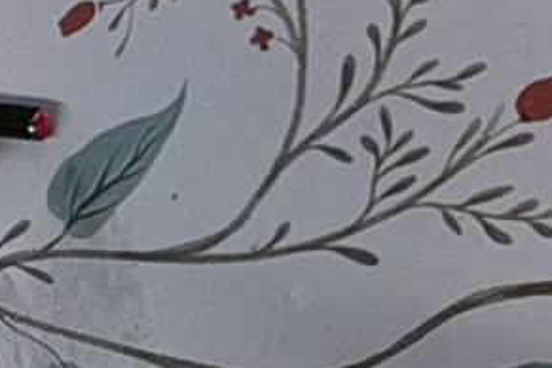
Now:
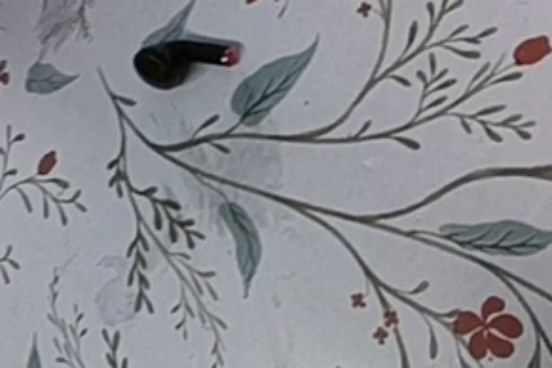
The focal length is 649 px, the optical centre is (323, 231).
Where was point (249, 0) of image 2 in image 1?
[67, 31]
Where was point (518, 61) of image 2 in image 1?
[525, 116]
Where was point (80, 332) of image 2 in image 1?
out of view
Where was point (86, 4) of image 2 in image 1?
out of view
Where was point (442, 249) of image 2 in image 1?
out of view
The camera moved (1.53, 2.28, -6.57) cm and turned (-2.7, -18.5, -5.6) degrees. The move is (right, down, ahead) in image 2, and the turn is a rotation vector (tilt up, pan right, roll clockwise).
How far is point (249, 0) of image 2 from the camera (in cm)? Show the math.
Match in image 1: (67, 31)
Lens distortion: too large to triangulate
Depth by eye ≈ 18.2 cm
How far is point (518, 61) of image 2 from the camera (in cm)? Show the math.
Match in image 1: (525, 116)
Lens distortion: too large to triangulate
Depth by eye ≈ 14.6 cm
